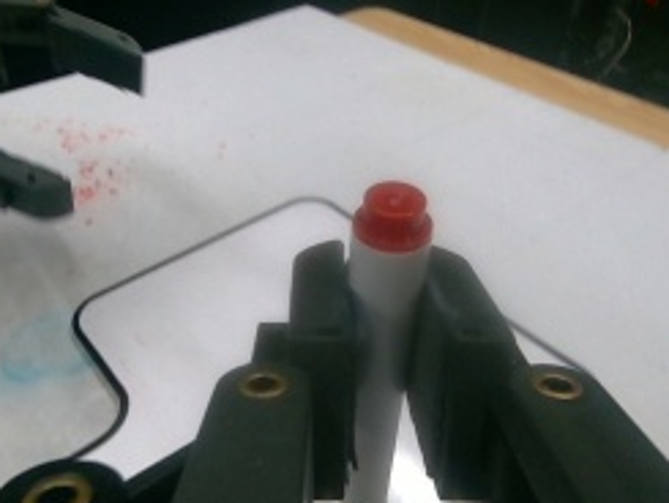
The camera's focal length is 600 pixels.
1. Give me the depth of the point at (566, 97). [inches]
20in.
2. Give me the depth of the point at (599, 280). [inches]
12in.
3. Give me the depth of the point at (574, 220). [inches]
14in.
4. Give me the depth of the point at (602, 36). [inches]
70in.
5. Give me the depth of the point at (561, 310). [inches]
12in.
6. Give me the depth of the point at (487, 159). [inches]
16in.
